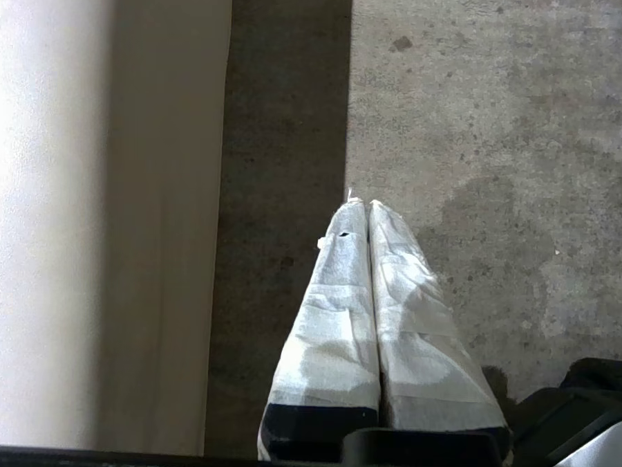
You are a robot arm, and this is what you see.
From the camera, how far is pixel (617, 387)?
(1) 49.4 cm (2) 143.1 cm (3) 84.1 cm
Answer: 1
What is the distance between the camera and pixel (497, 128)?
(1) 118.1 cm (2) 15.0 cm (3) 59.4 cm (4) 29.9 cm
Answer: 3
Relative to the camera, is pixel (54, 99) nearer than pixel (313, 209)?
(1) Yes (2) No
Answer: 1
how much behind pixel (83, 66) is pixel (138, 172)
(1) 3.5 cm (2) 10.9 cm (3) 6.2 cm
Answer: 1
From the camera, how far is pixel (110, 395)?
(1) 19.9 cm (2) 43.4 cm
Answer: 1
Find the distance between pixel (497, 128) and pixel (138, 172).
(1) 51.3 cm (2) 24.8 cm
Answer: 1
